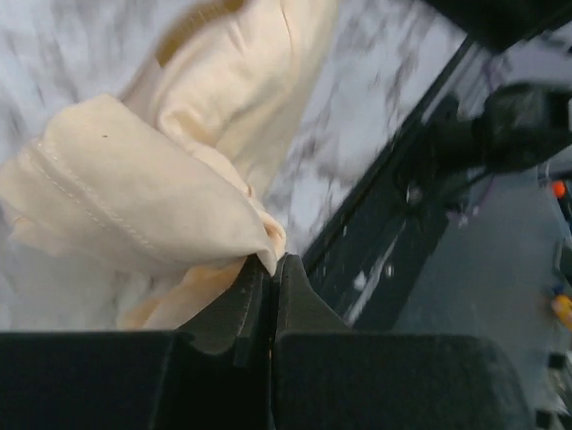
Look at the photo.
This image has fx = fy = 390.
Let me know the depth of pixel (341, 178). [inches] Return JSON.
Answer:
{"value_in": 15.4}
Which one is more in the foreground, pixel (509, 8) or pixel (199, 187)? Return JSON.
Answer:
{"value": "pixel (199, 187)"}
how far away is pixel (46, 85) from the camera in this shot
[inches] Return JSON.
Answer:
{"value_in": 9.3}
